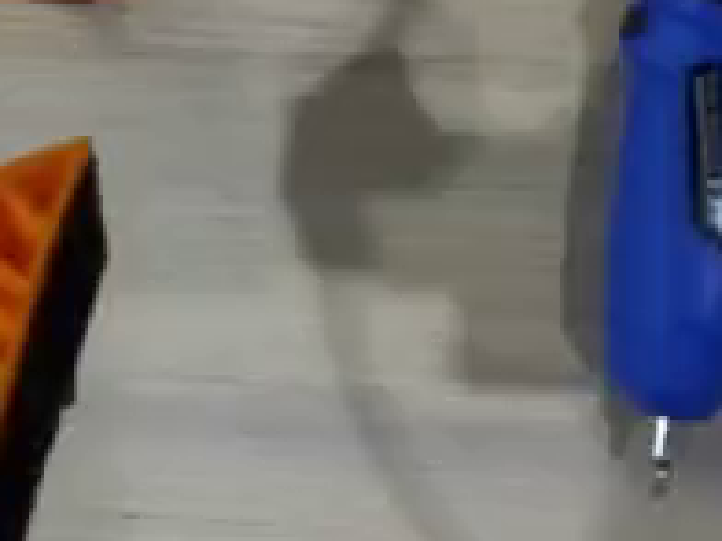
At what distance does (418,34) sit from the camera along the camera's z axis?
15.21 inches

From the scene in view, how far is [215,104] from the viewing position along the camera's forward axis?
15.60 inches

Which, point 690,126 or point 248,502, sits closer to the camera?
point 690,126

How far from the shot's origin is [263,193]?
1.312 ft

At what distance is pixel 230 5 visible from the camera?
0.390 meters

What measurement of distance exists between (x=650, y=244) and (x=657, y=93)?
0.130 feet

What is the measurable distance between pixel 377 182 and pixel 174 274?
0.067 meters

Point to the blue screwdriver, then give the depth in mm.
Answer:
(716, 53), 339 mm

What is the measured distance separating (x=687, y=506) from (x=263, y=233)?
14.8 centimetres

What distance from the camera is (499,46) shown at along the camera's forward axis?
38.5cm

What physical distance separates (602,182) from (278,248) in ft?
0.319

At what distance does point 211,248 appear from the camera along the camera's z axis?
405mm

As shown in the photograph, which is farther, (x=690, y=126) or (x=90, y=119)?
(x=90, y=119)

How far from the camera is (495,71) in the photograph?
1.267ft

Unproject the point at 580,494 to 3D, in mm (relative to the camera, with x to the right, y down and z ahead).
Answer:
(65, 66, 408)

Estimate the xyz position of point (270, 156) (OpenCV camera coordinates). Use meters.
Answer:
(-0.027, -0.034, 0.398)

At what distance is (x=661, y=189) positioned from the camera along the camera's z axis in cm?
34.8
